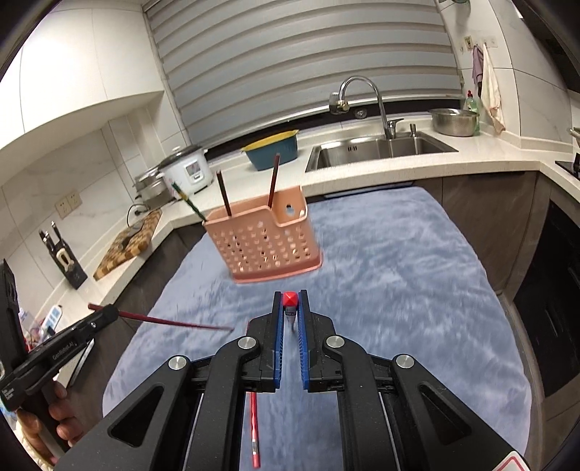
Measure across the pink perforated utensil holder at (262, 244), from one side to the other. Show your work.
Physical span ≈ 15.6 cm
Opposite edges: (250, 199), (274, 278)
Span in pixels = √((274 − 250)² + (278 − 199)²) = 83 px
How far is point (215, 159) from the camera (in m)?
1.301
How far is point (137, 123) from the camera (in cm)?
101.5
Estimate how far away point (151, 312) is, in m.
0.455
